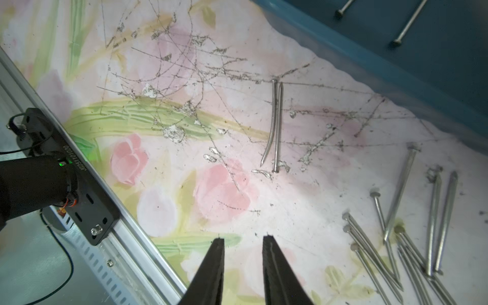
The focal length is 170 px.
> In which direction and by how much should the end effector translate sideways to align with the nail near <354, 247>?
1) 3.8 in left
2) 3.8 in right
2
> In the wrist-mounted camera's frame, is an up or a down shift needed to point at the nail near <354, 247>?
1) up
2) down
2
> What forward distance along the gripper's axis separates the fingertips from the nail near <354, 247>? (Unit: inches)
1.4 in
